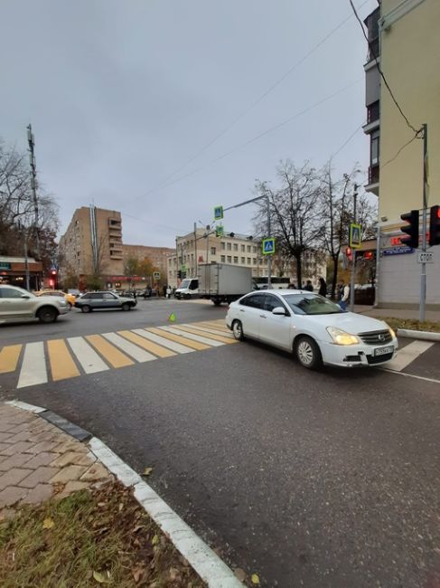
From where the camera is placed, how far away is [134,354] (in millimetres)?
6848

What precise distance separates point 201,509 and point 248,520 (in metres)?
0.37

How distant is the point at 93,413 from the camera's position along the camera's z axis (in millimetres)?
3781

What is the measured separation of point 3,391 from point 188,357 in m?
3.47

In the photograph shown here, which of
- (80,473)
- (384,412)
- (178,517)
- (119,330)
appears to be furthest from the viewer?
(119,330)

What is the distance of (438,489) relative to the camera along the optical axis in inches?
93.0

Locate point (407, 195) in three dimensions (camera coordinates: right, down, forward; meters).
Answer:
(9.95, -5.19, 14.50)

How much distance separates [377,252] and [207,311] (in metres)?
10.4

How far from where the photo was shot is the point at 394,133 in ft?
49.0

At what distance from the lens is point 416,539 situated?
6.22 feet

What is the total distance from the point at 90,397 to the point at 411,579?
4.16 m

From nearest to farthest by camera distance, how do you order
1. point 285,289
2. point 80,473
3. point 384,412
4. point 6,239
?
1. point 80,473
2. point 384,412
3. point 285,289
4. point 6,239

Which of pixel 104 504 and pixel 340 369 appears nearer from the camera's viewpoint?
pixel 104 504

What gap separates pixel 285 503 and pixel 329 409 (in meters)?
1.91

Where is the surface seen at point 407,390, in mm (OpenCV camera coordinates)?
(3054, 1571, 4473)

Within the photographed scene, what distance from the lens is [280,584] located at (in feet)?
5.24

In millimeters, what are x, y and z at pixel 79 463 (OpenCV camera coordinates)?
(-1313, 1589, 2568)

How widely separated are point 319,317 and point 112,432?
422 cm

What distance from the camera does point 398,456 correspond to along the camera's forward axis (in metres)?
2.82

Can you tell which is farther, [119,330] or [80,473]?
[119,330]

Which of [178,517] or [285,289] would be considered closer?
[178,517]

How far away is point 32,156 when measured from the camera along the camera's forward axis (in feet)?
109

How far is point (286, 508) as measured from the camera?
7.10 feet
